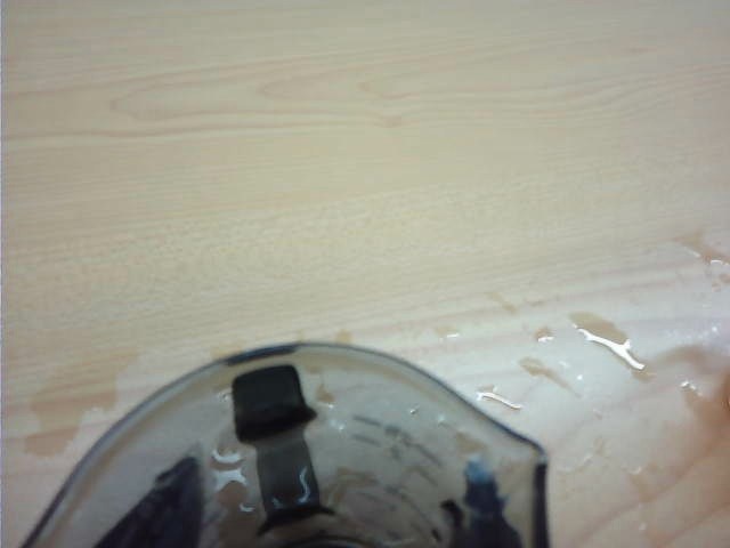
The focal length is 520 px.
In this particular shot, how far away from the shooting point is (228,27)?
295 millimetres

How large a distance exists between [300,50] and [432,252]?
16.2 cm

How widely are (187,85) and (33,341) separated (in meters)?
0.151

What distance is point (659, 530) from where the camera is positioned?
12.3 cm

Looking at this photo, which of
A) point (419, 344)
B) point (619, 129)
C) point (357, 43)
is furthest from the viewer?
point (357, 43)

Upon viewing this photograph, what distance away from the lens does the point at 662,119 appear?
9.86 inches

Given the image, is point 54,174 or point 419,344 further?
point 54,174

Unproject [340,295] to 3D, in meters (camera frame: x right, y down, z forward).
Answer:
(-0.011, 0.006, 0.167)

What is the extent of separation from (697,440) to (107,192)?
20.8cm

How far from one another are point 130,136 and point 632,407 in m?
0.212

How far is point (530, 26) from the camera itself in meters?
0.317

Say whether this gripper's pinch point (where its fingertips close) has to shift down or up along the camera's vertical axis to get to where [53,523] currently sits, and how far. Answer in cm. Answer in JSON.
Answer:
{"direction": "down", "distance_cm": 1.8}

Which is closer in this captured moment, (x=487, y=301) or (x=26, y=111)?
(x=487, y=301)

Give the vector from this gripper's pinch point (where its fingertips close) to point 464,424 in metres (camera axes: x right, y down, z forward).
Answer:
(0.033, 0.001, 0.041)

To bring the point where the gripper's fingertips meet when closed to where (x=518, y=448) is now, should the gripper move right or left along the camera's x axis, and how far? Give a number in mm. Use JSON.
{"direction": "right", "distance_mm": 46}

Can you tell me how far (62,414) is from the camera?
0.135 metres

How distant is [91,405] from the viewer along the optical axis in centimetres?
13.7

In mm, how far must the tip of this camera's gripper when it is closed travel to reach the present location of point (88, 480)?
64

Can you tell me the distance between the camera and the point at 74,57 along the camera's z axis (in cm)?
26.3

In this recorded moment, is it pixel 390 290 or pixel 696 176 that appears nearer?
pixel 390 290

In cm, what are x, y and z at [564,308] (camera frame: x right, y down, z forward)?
(6.1, 1.1, 16.8)

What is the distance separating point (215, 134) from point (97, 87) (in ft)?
0.233

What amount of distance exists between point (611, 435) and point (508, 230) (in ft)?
0.266

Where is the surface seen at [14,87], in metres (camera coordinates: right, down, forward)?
(-0.169, -0.088, 0.242)

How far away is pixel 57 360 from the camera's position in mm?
146

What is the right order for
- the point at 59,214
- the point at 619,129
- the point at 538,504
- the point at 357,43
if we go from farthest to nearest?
the point at 357,43 > the point at 619,129 > the point at 59,214 > the point at 538,504

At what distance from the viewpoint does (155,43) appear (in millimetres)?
278
